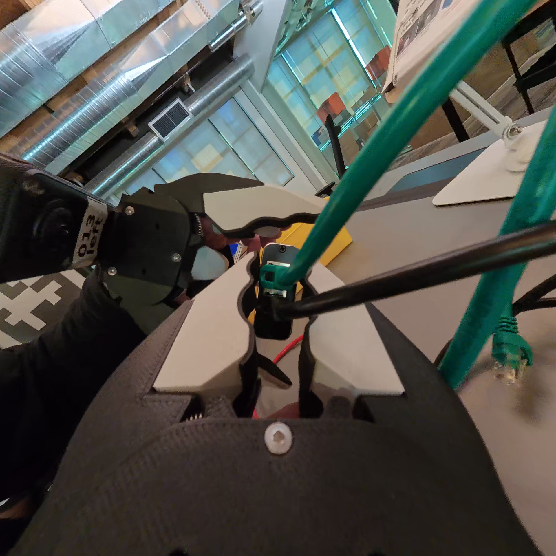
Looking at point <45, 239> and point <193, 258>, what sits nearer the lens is point <45, 239>.
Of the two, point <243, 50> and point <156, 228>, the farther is point <243, 50>.
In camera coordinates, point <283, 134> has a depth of 4.9 m.
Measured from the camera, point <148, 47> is 2.6 m away.
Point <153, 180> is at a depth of 4.8 m.
